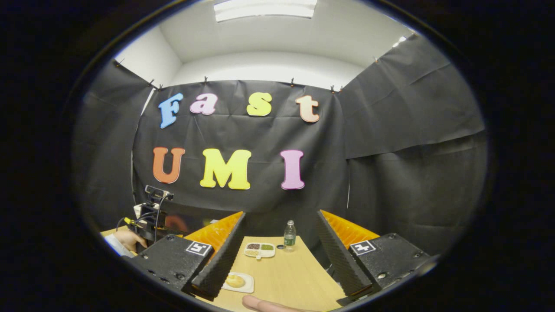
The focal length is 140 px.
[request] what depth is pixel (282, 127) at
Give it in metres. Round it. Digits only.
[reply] 1.01
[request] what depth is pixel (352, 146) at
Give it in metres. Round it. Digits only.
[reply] 0.92
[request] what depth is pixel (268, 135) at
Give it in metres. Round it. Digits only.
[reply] 0.99
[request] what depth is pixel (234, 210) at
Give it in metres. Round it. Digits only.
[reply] 0.84
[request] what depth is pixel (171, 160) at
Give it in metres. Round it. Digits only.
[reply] 0.81
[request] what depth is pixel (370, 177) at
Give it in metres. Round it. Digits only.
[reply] 0.72
